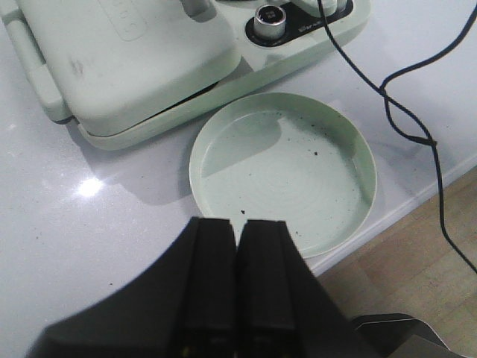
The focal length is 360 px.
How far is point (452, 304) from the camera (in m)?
1.041
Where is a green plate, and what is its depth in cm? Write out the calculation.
Position in the image: (276, 156)
Edge pixels: (194, 144), (373, 197)
Apparent span = sqrt((373 - 194)^2 + (197 - 144)^2) = 187 px
Real span: about 18.3 cm
Distance from the camera = focal length * real span / apparent span = 360 * 18.3 / 187 = 35.2 cm
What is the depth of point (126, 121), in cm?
32.2
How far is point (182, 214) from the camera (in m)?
0.359
